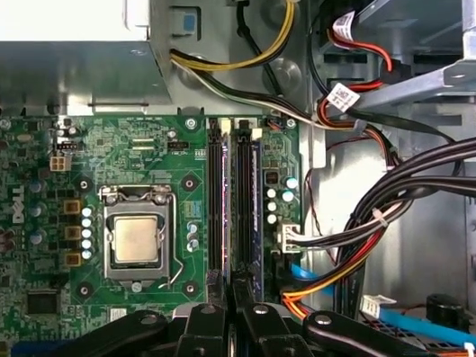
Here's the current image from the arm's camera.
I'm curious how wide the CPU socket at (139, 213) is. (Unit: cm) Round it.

5cm or so.

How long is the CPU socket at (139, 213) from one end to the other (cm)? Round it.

I make the CPU socket at (139, 213) about 7cm.

